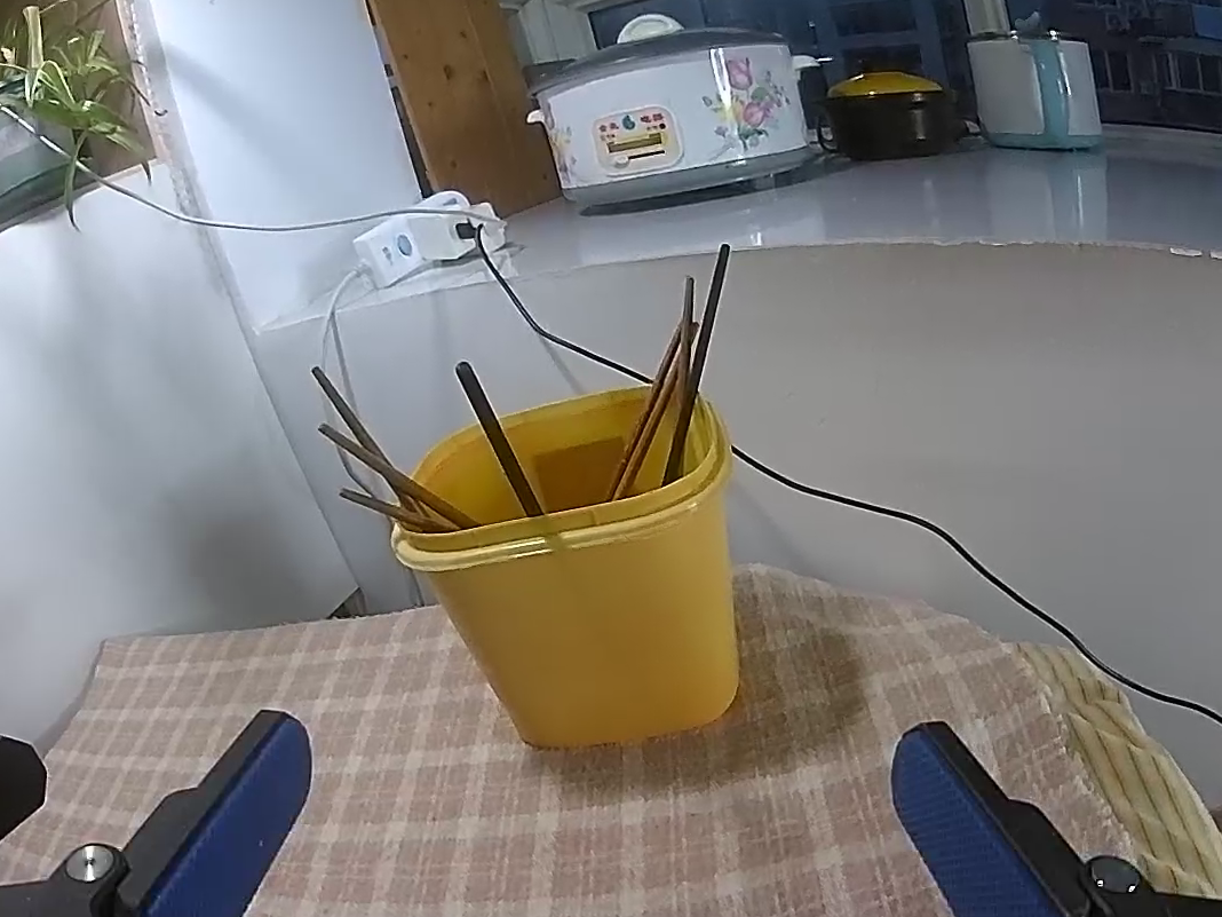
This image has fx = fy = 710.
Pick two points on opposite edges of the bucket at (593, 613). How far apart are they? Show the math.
True size ≈ 17.2 cm
Opposite edges: (552, 404), (585, 745)
Apparent size = √((585 − 552)² + (745 − 404)²) = 343 px
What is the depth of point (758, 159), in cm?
57.2
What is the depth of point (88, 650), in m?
0.505
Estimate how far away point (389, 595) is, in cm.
77.4
